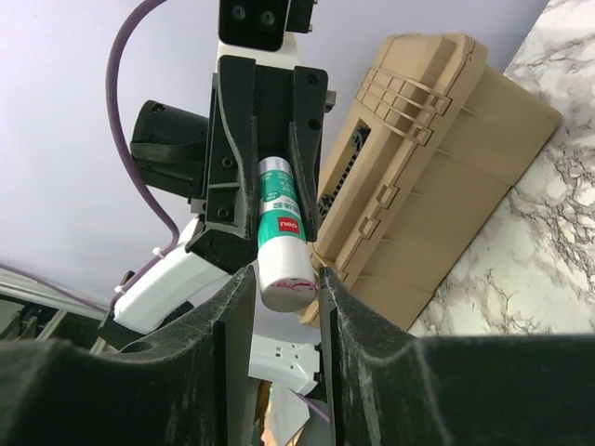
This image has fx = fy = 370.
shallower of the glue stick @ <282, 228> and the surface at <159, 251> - The glue stick @ <282, 228>
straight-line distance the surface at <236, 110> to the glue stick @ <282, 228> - 9.1cm
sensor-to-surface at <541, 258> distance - 43.1cm
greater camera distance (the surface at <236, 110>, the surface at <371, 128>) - The surface at <371, 128>
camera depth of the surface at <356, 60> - 64.5cm
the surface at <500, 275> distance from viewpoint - 48.0cm
